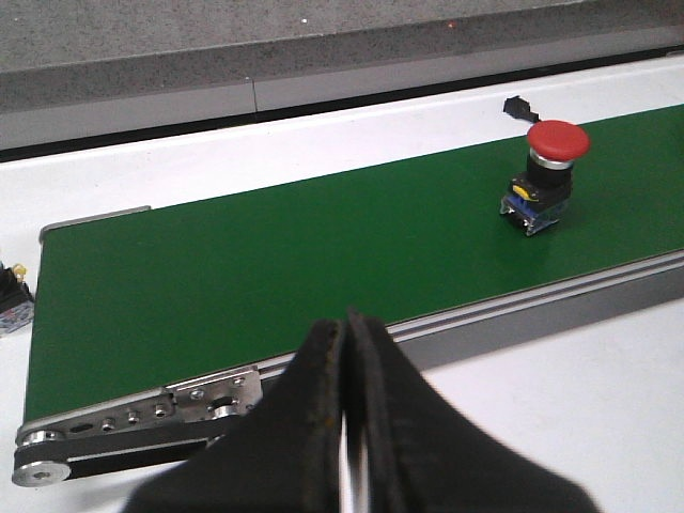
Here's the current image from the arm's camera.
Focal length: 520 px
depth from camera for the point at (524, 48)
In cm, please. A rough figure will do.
about 62 centimetres
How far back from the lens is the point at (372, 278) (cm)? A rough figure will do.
about 35 centimetres
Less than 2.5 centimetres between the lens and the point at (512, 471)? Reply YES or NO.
NO
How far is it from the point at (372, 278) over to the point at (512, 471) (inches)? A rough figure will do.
about 11 inches
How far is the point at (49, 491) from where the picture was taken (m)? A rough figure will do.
about 0.33 metres
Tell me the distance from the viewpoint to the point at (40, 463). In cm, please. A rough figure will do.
about 27 centimetres
